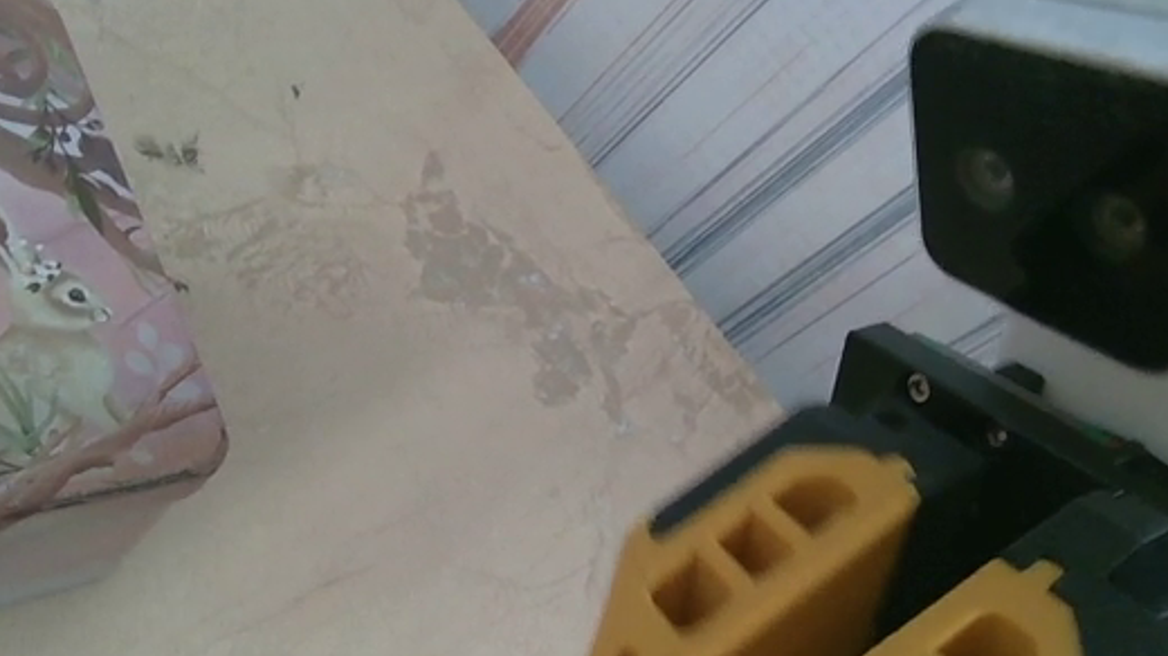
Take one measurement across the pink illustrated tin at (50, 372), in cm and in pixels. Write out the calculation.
Real size: about 18.3 cm
Opposite edges: (50, 7), (50, 589)
Size in pixels = 589 - 7 = 582 px
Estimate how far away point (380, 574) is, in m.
0.36
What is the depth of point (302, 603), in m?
0.33
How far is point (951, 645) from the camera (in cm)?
10.7
